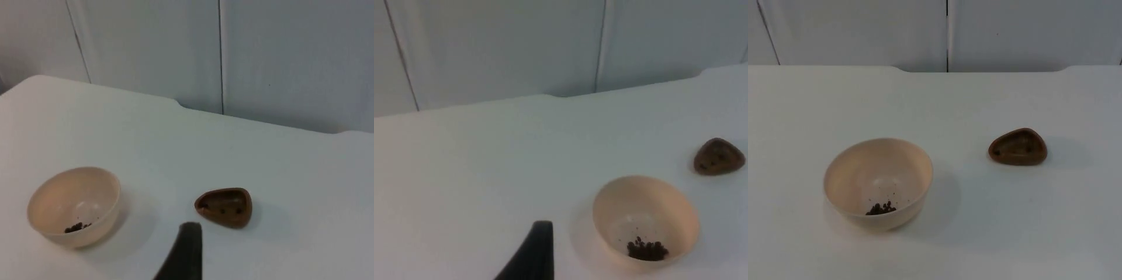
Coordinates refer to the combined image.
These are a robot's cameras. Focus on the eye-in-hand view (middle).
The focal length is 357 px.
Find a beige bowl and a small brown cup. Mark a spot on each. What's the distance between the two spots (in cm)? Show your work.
Beige bowl: at (625, 204), depth ~ 55.3 cm
Small brown cup: at (719, 156), depth ~ 64.5 cm
Difference across the image ~ 19.6 cm
Depth difference = 64.5 - 55.3 = 9.2 cm
Total distance = sqrt(difference across the image**2 + depth difference**2) = sqrt(19.6**2 + 9.2**2) = 21.7 cm
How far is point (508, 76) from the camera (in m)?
0.759
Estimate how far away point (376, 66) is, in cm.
65.3
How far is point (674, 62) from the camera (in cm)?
87.1
